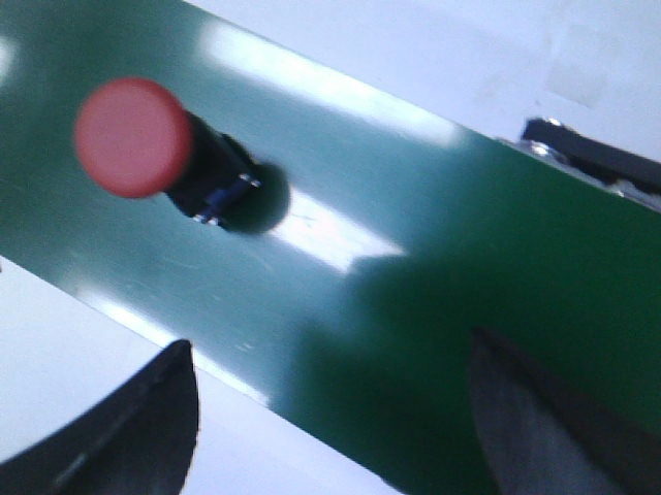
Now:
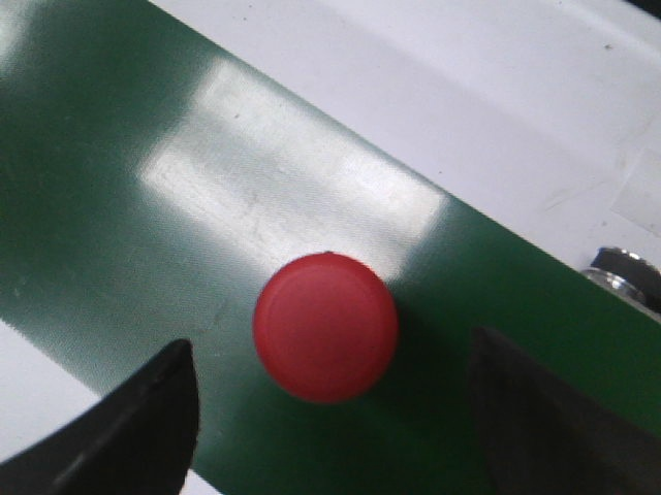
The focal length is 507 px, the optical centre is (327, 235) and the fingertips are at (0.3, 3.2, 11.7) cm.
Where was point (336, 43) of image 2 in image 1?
out of view
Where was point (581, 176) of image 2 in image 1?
[512, 60]
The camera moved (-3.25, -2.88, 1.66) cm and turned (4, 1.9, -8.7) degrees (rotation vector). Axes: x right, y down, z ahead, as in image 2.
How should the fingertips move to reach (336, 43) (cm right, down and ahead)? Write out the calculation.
Match in image 1: out of view, so can't triangulate
Estimated depth ≈ 29.8 cm
Right of the camera = (x - centre x) × depth / focal length = (336 - 327) × 29.8 / 507 = 0.5 cm
Down from the camera = (y - centre y) × depth / focal length = (43 - 235) × 29.8 / 507 = -11.3 cm
From the fingertips = (right, down, depth) - fingertips = (0.5, -11.3, 29.8) - (0.3, 3.2, 11.7) = (0.2, -14.5, 18.1) cm
Between the fingers? no
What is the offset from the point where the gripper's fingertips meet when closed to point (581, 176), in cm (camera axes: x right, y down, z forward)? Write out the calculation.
Match in image 1: (512, 60)
Lens distortion: small
Without the rotation = (512, 60) rotated by (-4, -1.9, 8.7) degrees = (511, 128)
Disparity in x = 511 - 581 = -70 px
Pixels from centre = 511 - 327 = 184 px
Depth = (focal length × move right - pixels from centre × move ahead) / disparity = (507 × (-3.25) - 184 × 1.66) / (-70) = (-1647.75 - 305.44) / (-70) = -1953.19 / (-70) = 27.9 cm
Right of the camera = (x - centre x) × depth / focal length = (581 - 327) × 27.9 / 507 = 14.0 cm
Down from the camera = (y - centre y) × depth / focal length = (176 - 235) × 27.9 / 507 = -3.2 cm
From the fingertips = (right, down, depth) - fingertips = (14.0, -3.2, 27.9) - (0.3, 3.2, 11.7) = (13.7, -6.4, 16.2) cm
Between the fingers? no
